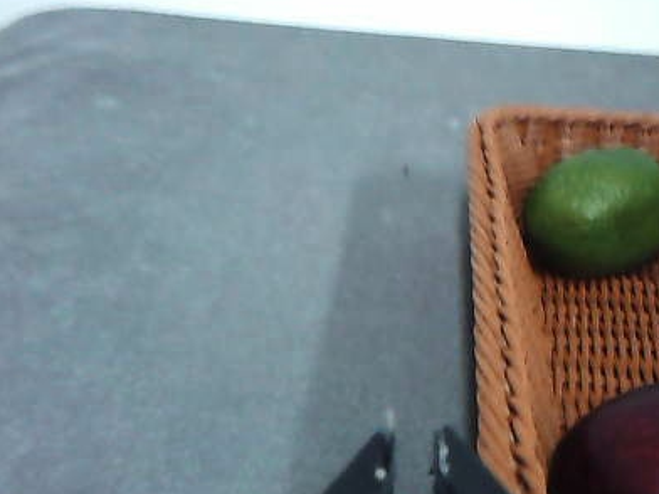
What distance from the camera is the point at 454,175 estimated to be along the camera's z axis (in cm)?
46.9

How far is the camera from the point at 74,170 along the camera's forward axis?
0.47m

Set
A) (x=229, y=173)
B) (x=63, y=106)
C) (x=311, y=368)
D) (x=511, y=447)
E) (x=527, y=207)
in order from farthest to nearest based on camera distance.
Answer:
(x=63, y=106) → (x=229, y=173) → (x=527, y=207) → (x=311, y=368) → (x=511, y=447)

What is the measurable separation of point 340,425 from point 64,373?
112 millimetres

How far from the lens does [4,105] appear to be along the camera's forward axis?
21.64 inches

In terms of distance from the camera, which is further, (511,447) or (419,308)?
(419,308)

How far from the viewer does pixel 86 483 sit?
267 mm

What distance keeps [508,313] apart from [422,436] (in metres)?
0.07

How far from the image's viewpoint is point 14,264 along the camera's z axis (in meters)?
0.38

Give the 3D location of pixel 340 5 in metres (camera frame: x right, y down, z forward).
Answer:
(0.011, -0.224, 0.721)

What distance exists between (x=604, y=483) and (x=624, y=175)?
175mm

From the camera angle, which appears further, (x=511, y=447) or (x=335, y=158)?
(x=335, y=158)

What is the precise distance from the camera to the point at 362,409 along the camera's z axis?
0.967ft

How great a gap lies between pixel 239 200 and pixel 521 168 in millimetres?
158

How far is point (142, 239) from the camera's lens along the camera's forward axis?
0.40 metres

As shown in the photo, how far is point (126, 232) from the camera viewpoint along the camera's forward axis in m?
0.41

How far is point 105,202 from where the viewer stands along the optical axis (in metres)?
0.43

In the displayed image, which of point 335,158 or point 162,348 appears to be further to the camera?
point 335,158

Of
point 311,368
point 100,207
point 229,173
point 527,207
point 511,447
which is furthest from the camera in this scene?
point 229,173

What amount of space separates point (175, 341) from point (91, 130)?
234 mm

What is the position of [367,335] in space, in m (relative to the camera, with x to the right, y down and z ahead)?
(0.016, 0.039, 0.333)

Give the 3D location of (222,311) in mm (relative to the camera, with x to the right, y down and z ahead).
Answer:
(-47, 29, 349)

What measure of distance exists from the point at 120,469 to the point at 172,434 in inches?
0.86
